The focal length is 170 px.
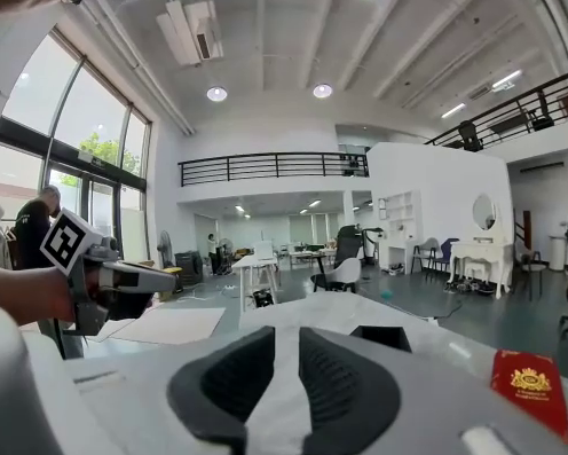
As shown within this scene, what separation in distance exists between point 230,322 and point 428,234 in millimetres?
4284

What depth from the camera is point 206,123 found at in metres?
5.153

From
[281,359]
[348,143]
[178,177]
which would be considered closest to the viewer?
[281,359]

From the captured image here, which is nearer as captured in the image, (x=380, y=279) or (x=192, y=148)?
(x=380, y=279)

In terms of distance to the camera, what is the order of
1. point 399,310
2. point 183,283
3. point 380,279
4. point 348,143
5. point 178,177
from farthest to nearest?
point 348,143
point 178,177
point 183,283
point 380,279
point 399,310

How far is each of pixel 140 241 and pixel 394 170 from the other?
6772mm

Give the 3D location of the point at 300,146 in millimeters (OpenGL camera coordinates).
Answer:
(534, 2682, -5419)

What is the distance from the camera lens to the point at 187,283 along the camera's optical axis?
390.9cm

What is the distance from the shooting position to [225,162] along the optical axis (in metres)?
5.190

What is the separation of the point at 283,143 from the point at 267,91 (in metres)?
2.208

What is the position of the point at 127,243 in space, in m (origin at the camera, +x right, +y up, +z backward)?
(-3.460, -0.288, -3.051)

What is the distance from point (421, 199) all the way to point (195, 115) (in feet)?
23.725

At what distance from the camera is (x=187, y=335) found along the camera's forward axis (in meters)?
1.707

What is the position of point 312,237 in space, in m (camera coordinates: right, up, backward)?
(1.366, -0.495, -8.285)

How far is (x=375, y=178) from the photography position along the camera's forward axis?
501.8 centimetres

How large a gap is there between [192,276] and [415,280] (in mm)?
5110

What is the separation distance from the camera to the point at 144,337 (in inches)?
60.26

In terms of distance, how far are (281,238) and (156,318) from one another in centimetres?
636.9

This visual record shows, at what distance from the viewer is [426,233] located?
10.601 feet

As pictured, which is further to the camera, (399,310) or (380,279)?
(380,279)

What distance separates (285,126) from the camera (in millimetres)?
5385

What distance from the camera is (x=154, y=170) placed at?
12.264ft

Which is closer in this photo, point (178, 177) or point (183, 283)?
point (183, 283)
